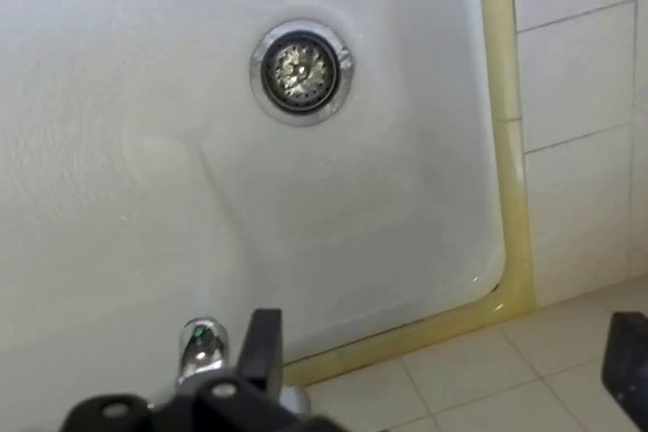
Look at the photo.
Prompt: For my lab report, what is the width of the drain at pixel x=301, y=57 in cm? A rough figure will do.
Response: 11

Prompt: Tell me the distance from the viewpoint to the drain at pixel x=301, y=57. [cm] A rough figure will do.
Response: 65

